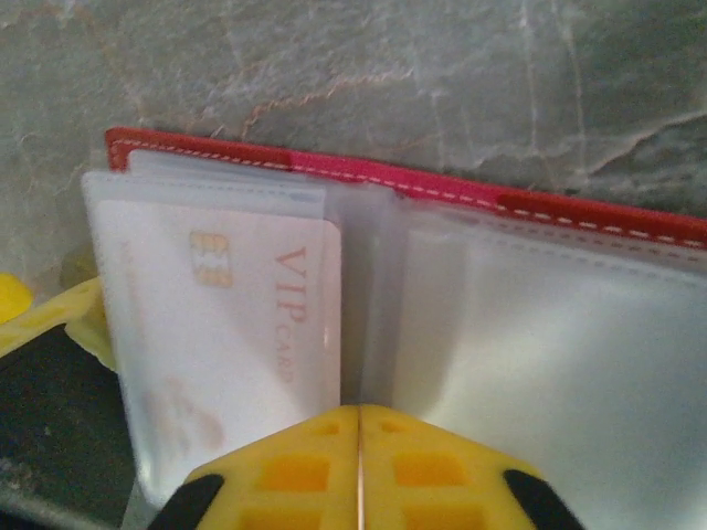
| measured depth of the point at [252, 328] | 9 cm |
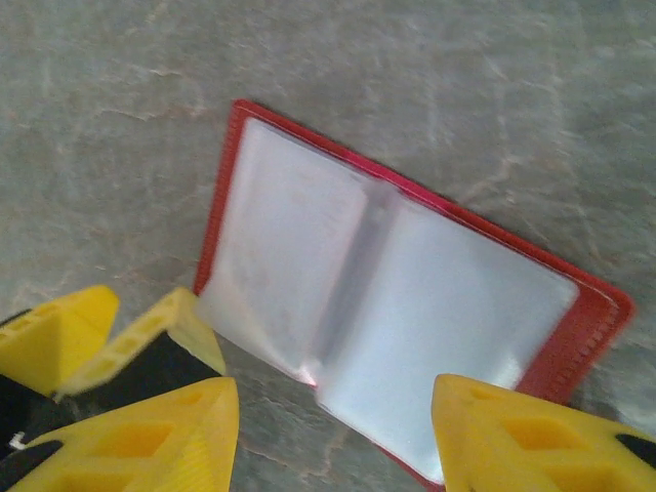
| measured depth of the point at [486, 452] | 6 cm |
